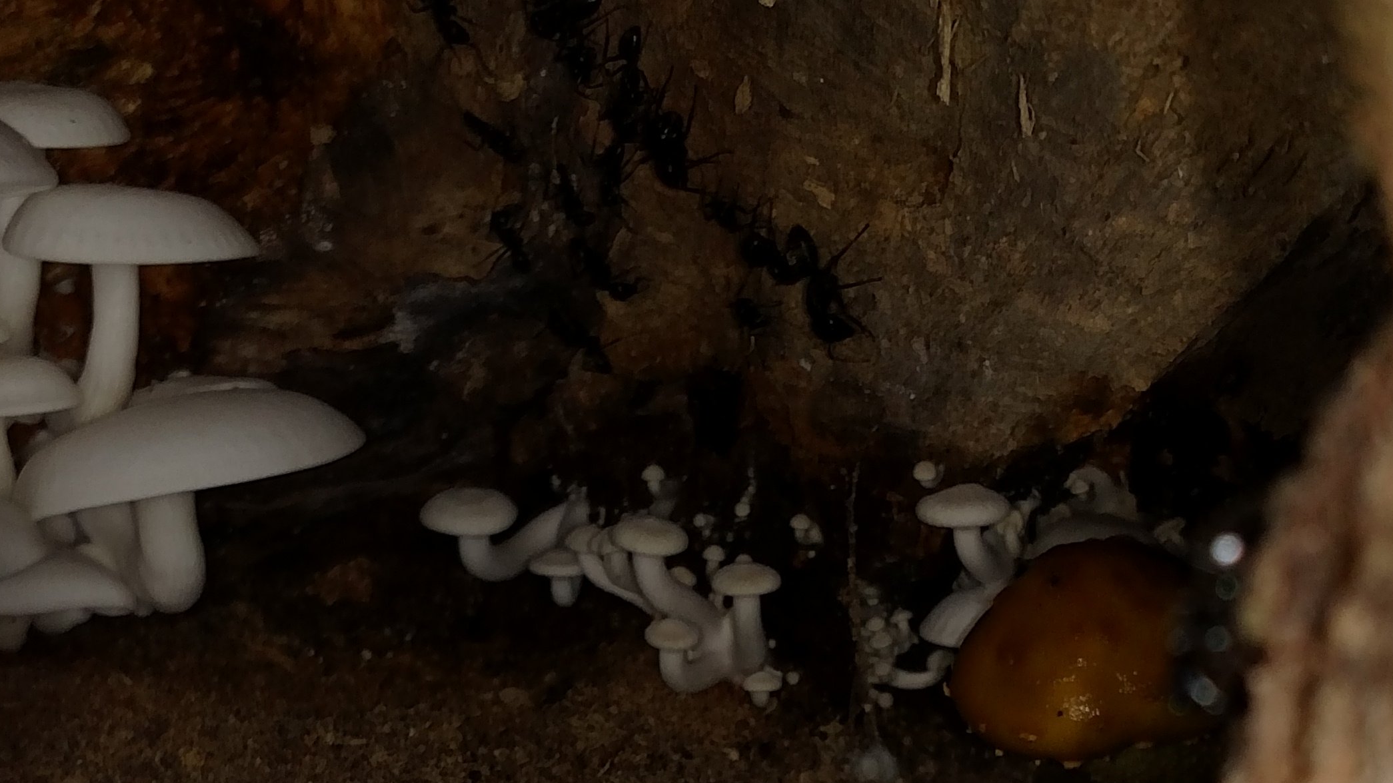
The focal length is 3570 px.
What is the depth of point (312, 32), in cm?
39.9
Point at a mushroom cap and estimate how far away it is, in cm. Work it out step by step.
Position in the image: (183, 448)
Edge pixels: (22, 476), (351, 420)
Apparent span = sqrt((351 - 22)^2 + (476 - 420)^2) = 334 px
Actual span ≈ 3.5 cm
Distance from the camera = focal length * actual span / apparent span = 3570 * 3.5 / 334 = 37.4 cm
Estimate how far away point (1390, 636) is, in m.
0.221
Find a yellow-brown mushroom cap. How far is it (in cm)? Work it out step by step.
Position in the image: (1076, 654)
Edge pixels: (974, 732), (1181, 567)
Apparent span = sqrt((1181 - 974)^2 + (732 - 567)^2) = 265 px
Actual span ≈ 2.8 cm
Distance from the camera = focal length * actual span / apparent span = 3570 * 2.8 / 265 = 37.7 cm
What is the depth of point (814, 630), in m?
0.411
